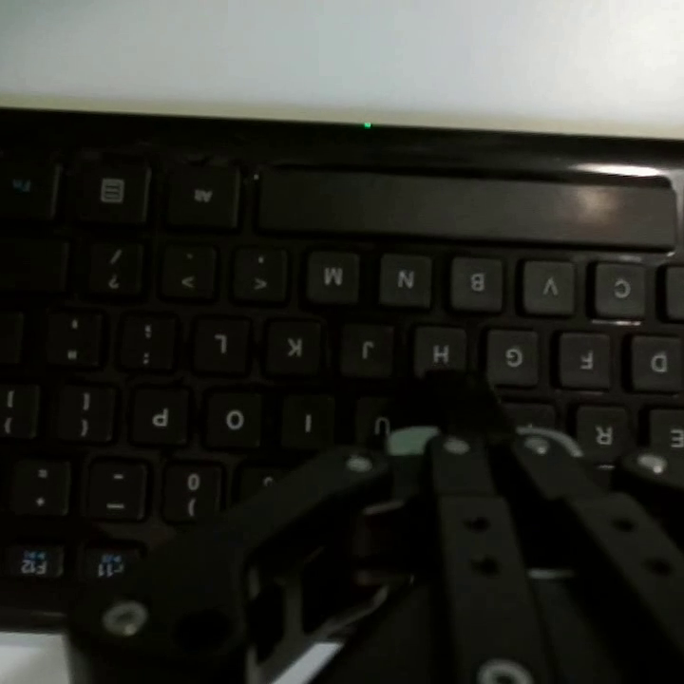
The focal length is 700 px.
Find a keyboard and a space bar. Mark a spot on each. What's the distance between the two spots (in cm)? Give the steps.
Keyboard: pixel (67, 312), depth: about 18.0 cm
Space bar: pixel (313, 200), depth: about 18.3 cm
Offset across the image: about 7.0 cm
Depth offset = 18.3 - 18.0 = 0.3 cm
Straight-line distance = sqrt(offset across the image^2 + depth offset^2) = sqrt(7.0^2 + 0.3^2) = 7.0 cm
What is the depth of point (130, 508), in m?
0.17
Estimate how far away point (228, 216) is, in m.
0.18
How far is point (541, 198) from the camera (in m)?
0.18
